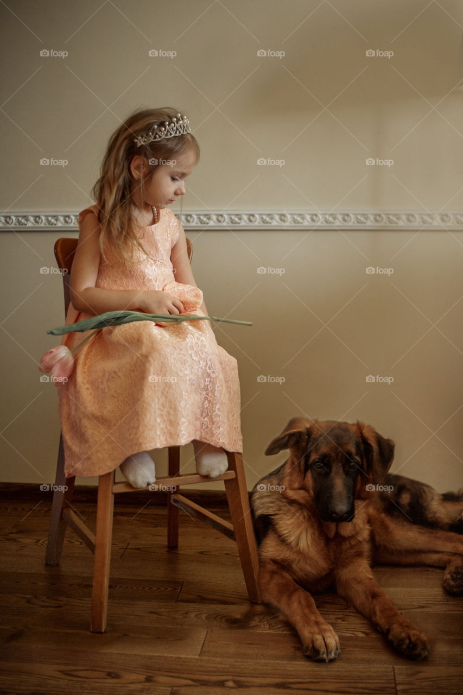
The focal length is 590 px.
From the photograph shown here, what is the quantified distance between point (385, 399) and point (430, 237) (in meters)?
0.57

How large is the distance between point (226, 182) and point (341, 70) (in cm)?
51

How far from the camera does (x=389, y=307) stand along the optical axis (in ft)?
6.57

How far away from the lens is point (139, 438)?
1242 mm

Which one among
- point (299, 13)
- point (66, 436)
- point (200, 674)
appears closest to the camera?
point (200, 674)

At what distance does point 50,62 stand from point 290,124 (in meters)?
0.84

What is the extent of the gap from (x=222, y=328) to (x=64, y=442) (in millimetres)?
804

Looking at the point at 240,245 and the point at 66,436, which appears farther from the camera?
the point at 240,245

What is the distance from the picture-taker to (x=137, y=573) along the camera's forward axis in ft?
5.21

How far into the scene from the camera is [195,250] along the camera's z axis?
203 centimetres

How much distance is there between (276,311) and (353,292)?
0.27 meters

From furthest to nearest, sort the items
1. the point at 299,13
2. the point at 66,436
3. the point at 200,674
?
the point at 299,13 → the point at 66,436 → the point at 200,674

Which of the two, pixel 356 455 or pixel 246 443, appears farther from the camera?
pixel 246 443

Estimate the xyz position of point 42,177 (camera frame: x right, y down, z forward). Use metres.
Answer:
(-0.65, -0.58, 2.02)

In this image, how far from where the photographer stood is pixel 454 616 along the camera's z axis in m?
1.37

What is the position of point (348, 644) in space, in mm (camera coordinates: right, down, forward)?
(252, 637, 1261)

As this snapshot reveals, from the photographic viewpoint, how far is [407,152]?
1934 millimetres

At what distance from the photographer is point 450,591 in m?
1.48

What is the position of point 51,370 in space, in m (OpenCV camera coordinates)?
(-0.41, 0.05, 1.35)

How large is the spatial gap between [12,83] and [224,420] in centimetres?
144

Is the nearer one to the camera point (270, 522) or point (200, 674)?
point (200, 674)

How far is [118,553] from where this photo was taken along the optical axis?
172cm

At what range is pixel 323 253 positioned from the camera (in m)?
1.99
